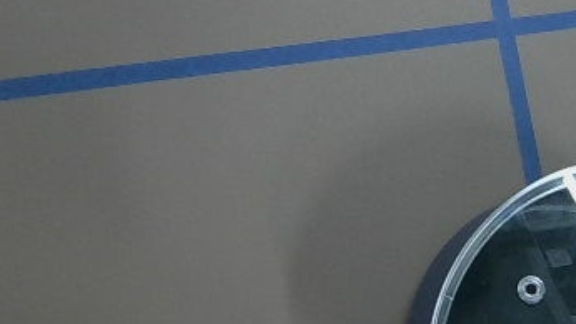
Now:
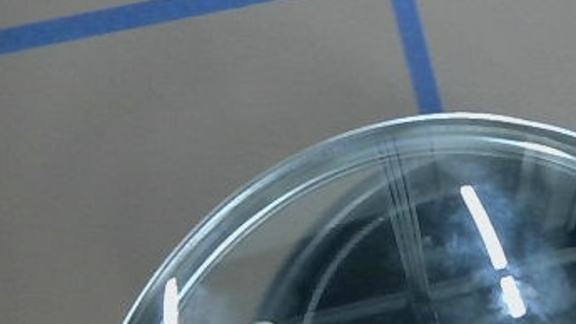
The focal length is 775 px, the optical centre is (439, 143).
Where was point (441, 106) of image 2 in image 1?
[536, 140]
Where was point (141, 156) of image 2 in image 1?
[308, 162]
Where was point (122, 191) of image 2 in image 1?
[293, 189]
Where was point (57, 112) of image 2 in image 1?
[245, 124]
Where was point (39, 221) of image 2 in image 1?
[227, 208]
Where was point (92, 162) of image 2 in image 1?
[271, 165]
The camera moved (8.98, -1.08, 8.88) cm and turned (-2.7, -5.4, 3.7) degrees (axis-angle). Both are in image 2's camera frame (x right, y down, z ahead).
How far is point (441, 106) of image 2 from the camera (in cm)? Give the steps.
Match in image 1: (536, 140)
Lens distortion: small
Without the rotation = (536, 140) rotated by (2.7, 5.4, -3.7) degrees = (610, 94)
Parallax in x = 610 − 441 = 169 px
Pixels from centre = 610 − 439 = 171 px
Depth = (focal length × move right − pixels from centre × move ahead) ÷ parallax = (775 × 8.98 − 171 × 8.88) ÷ 169 = (6959.5 − 1518.48) ÷ 169 = 5441.02 ÷ 169 = 32.2 cm
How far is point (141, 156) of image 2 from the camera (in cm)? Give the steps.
Match in image 1: (308, 162)
Lens distortion: small
Without the rotation = (308, 162) rotated by (2.7, 5.4, -3.7) degrees = (382, 131)
Parallax in x = 382 − 141 = 241 px
Pixels from centre = 382 − 439 = -57 px
Depth = (focal length × move right − pixels from centre × move ahead) ÷ parallax = (775 × 8.98 − (-57) × 8.88) ÷ 241 = (6959.5 − (-506.16)) ÷ 241 = 7465.66 ÷ 241 = 31.0 cm
